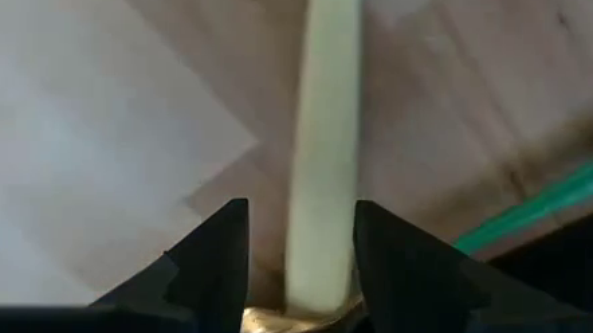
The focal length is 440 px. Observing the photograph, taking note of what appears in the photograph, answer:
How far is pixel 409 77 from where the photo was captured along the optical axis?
11.4 centimetres

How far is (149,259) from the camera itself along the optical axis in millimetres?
150

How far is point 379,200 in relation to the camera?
0.135 meters

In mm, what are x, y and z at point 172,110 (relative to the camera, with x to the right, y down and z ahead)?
(-35, -16, 119)

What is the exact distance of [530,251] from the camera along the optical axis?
0.129m

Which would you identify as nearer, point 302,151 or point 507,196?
point 302,151

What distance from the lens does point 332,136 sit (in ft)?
0.361

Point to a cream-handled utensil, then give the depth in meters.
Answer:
[325,106], 0.108 meters

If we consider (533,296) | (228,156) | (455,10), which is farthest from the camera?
(228,156)

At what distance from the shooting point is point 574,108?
118mm

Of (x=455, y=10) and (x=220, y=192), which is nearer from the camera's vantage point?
(x=455, y=10)

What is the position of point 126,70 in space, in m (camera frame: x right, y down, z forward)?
(-0.046, -0.026, 0.113)

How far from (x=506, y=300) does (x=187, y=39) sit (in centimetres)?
8.7

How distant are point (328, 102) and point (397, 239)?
39 millimetres

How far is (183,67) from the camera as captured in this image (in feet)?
0.365

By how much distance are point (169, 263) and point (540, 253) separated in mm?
106

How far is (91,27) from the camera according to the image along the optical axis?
0.106 metres

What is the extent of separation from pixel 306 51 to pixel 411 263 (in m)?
0.054
